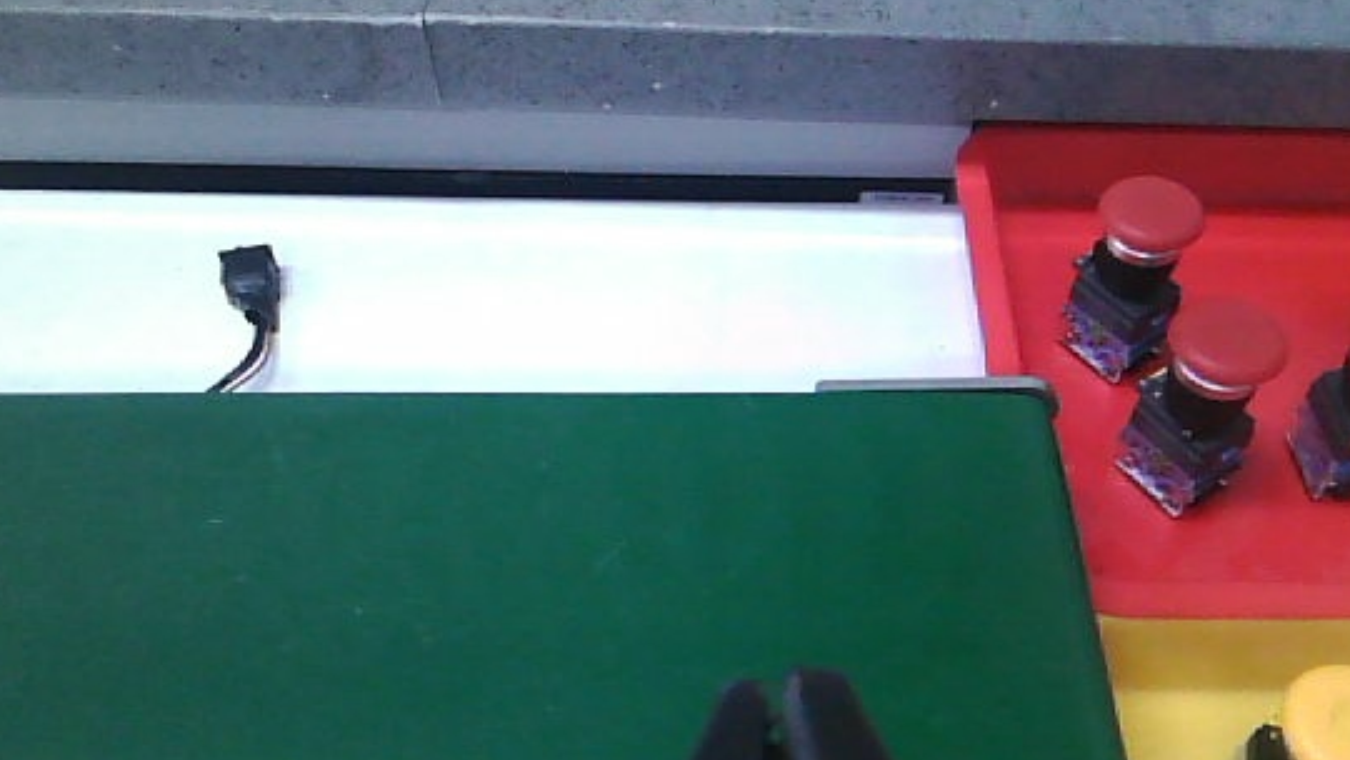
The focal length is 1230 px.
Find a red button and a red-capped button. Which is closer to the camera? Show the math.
Red button: pixel (1228, 346), depth ≈ 40.2 cm
Red-capped button: pixel (1151, 216), depth ≈ 44.3 cm
Comparison: 40.2 < 44.3
Answer: red button
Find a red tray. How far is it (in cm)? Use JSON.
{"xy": [1323, 216], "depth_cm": 55.4}
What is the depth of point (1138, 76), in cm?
49.4
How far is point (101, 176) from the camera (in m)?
0.56
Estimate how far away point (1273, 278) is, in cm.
53.0
